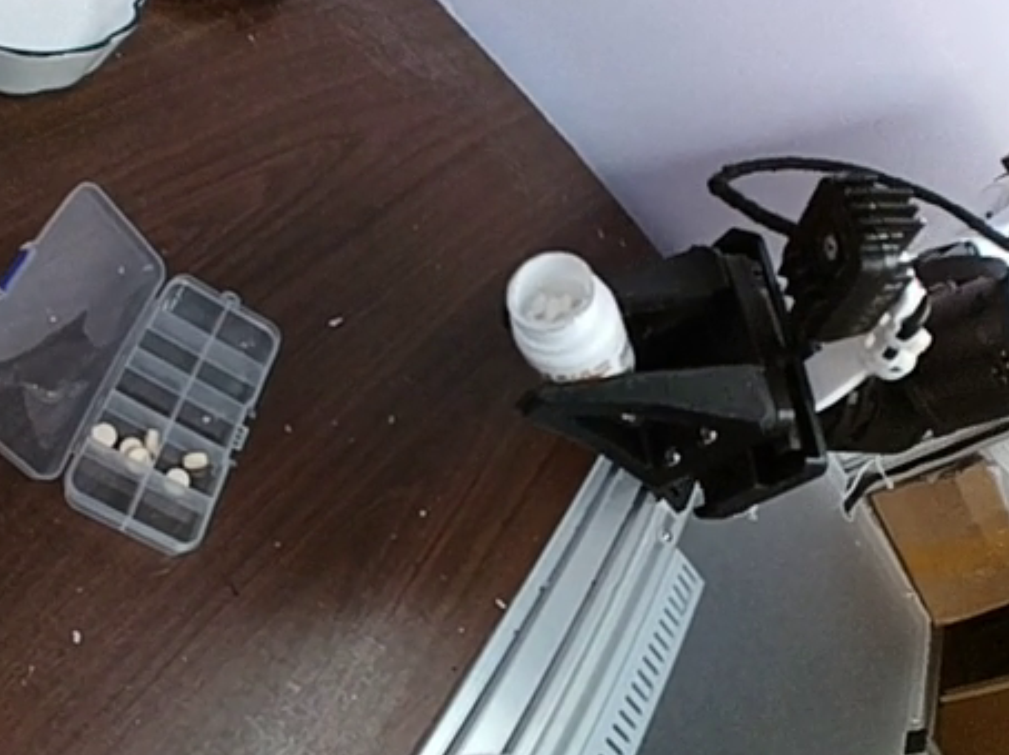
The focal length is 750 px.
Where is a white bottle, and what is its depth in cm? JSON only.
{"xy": [570, 329], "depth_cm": 20.9}
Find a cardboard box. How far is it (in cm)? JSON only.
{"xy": [950, 525], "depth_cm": 74.3}
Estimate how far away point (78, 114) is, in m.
0.35
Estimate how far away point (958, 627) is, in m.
2.91
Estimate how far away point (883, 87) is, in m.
0.54
